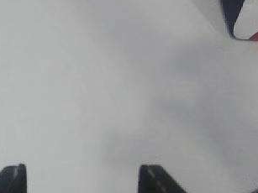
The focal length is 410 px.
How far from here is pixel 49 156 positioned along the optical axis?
27.4 cm

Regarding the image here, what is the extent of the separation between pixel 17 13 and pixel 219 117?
0.188m

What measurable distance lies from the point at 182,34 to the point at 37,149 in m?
0.162

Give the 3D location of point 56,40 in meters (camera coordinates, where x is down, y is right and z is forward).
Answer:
(-0.046, -0.060, 0.335)

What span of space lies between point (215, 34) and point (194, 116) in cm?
9.1

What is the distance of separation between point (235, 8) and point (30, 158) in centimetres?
20.1

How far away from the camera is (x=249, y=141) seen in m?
0.303

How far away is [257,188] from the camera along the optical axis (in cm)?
28.4

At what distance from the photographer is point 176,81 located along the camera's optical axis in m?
0.327

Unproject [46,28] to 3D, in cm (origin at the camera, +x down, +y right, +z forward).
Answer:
(-5.7, -6.9, 34.2)

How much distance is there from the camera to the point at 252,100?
32.6 cm

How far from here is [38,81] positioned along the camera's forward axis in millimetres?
309

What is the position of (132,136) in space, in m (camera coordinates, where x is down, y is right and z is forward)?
(0.028, 0.002, 0.292)

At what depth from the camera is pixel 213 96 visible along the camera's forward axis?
32.2cm

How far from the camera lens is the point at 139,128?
0.297m

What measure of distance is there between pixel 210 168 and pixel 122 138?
0.062m

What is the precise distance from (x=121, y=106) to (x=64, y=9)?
0.366ft

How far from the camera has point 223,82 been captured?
33.2 cm
